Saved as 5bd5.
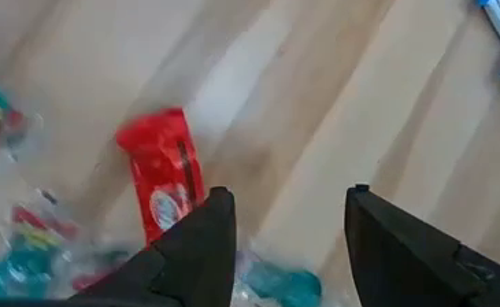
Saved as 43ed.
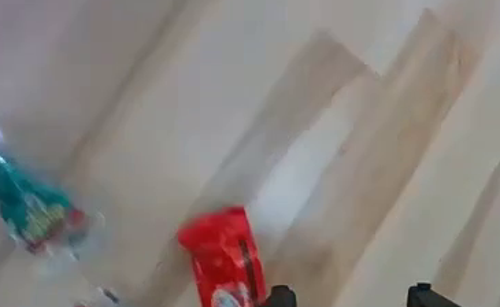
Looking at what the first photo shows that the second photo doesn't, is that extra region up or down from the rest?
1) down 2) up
1
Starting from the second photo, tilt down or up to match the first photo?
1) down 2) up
1
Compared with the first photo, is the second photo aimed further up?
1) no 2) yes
2
